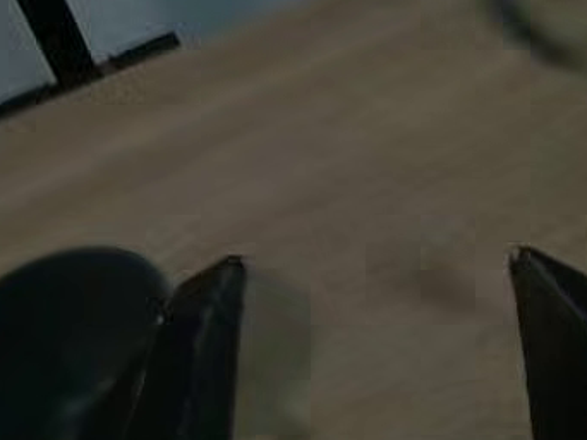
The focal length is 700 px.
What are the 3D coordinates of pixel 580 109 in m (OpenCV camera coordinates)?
(0.162, -0.062, 0.385)

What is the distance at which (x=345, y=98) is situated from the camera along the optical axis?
0.44m

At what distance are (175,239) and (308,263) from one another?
7.8 cm

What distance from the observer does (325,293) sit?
319mm

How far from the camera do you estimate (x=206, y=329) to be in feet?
0.28

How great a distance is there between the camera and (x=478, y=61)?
1.459 feet

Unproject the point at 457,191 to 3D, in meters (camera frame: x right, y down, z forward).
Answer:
(0.083, -0.015, 0.353)

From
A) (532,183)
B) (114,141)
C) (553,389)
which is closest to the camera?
(553,389)

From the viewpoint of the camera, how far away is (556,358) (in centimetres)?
9.0

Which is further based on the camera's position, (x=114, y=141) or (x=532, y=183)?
(x=114, y=141)

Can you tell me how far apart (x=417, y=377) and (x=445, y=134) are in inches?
6.41

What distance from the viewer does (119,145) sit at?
0.45 meters

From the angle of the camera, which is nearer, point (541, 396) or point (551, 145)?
point (541, 396)

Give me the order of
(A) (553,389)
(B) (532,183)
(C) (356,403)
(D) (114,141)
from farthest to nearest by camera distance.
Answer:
(D) (114,141), (B) (532,183), (C) (356,403), (A) (553,389)

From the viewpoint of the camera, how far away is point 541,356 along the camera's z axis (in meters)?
0.10

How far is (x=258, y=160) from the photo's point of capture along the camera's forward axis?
40.9cm

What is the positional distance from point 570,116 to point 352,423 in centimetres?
22.0

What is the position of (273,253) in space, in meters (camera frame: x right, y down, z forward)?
(-0.009, 0.016, 0.346)

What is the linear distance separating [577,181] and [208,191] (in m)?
0.20

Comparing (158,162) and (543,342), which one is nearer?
(543,342)

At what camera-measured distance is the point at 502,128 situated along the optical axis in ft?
1.26

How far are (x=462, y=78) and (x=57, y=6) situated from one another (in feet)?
1.53

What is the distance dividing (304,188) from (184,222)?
67 millimetres
